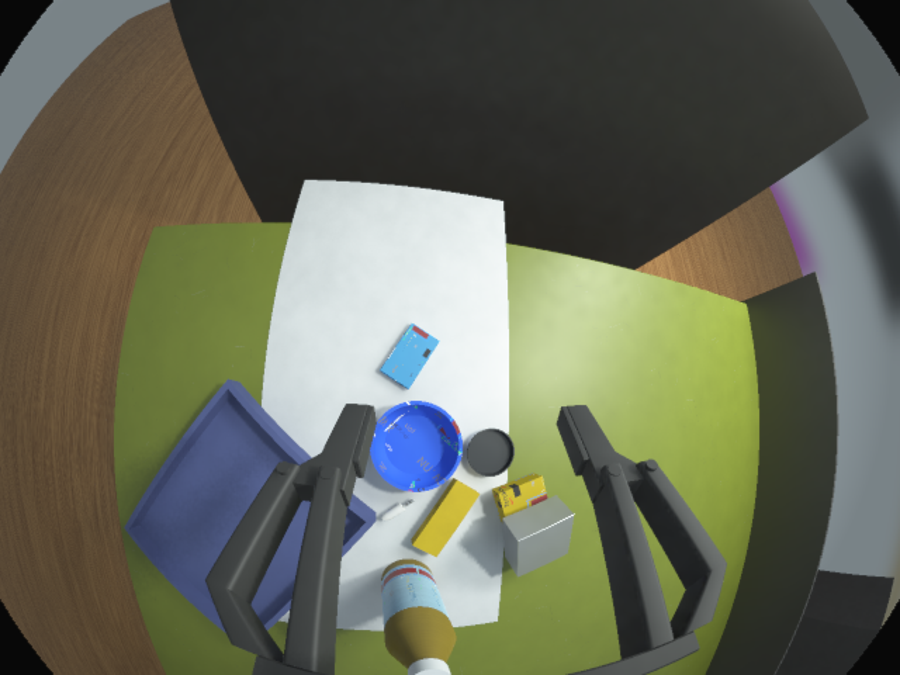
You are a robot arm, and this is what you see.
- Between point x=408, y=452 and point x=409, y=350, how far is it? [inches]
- Approximately 4.3 in
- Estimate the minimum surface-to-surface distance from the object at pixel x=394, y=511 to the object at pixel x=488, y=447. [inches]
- Approximately 2.8 in
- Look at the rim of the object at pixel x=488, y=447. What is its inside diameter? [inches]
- Approximately 2.1 in
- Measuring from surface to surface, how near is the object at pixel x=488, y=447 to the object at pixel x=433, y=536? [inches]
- Approximately 0.7 in
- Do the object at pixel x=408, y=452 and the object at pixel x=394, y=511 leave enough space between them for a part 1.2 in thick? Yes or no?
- No
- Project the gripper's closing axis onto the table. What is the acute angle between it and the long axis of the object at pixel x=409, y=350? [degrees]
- Approximately 59°
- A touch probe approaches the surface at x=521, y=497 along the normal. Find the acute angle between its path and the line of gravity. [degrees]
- Approximately 0°
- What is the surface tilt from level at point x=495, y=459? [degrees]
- Approximately 0°
